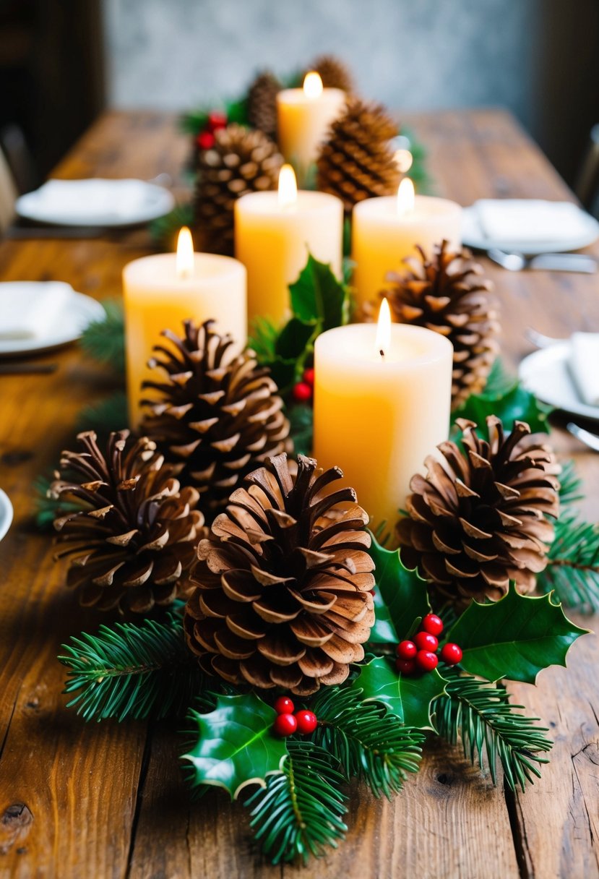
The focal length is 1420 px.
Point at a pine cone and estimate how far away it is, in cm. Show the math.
Position in the image: (284, 582)
Opposite edges: (263, 687), (308, 458)
Apparent size = sqrt((308 - 263)**2 + (687 - 458)**2) = 233 px
Actual size ~ 11.3 cm
Distance = focal length * actual size / apparent size = 1420 * 11.3 / 233 = 68.9 cm
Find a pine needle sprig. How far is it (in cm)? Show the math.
Position in the image: (131, 671)
Opposite edges: (69, 675), (196, 666)
Apparent size = sqrt((196 - 69)**2 + (675 - 666)**2) = 127 px
Actual size ~ 6.5 cm
Distance = focal length * actual size / apparent size = 1420 * 6.5 / 127 = 72.7 cm
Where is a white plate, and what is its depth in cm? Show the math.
Position in the image: (96, 202)
Opposite edges: (15, 206), (173, 200)
Apparent size = sqrt((173 - 15)**2 + (206 - 200)**2) = 158 px
Actual size ~ 18.4 cm
Distance = focal length * actual size / apparent size = 1420 * 18.4 / 158 = 165.4 cm
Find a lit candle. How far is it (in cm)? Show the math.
Position in the image: (380, 407)
Opposite edges: (373, 528), (386, 300)
Apparent size = sqrt((386 - 373)**2 + (528 - 300)**2) = 228 px
Actual size ~ 12.7 cm
Distance = focal length * actual size / apparent size = 1420 * 12.7 / 228 = 79.1 cm
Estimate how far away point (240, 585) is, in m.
0.689
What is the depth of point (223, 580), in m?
0.679
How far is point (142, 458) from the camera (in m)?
0.792
